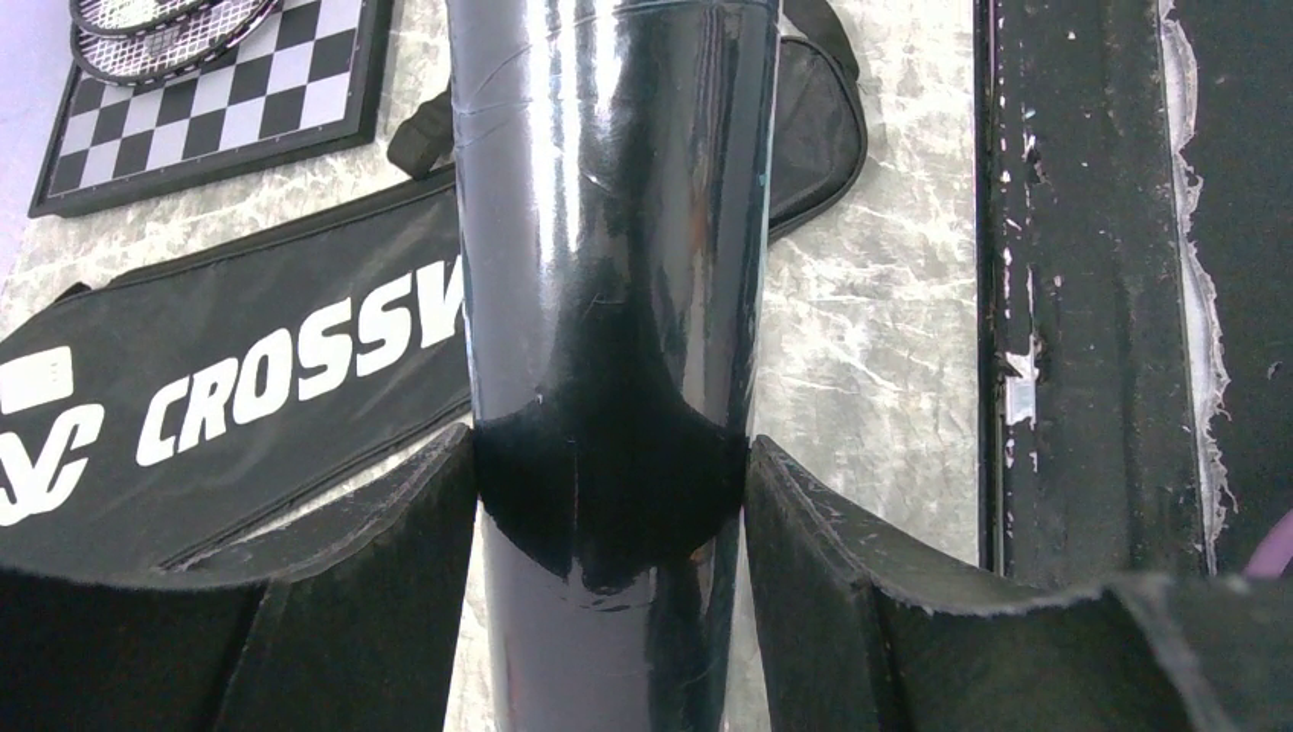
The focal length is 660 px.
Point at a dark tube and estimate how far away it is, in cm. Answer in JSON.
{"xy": [612, 90], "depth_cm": 10.7}
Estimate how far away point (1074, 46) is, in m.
0.291
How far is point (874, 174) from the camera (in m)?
0.308
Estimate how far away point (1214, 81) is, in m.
0.264
